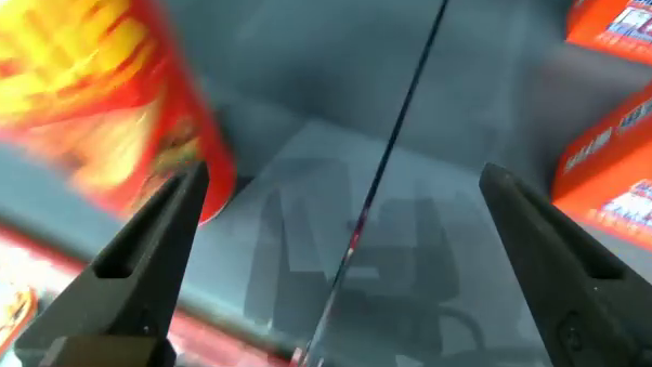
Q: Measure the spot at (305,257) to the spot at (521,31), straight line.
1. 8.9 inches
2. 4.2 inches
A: 1
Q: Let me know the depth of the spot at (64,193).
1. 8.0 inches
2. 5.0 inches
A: 1
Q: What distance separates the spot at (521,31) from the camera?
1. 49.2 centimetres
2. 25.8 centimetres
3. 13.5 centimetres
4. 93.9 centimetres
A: 2
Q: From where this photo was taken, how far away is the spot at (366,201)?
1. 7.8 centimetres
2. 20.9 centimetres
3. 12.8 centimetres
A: 2
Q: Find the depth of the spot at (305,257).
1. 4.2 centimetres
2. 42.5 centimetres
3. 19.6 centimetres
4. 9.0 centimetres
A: 3
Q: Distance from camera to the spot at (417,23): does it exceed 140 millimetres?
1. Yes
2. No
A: 1
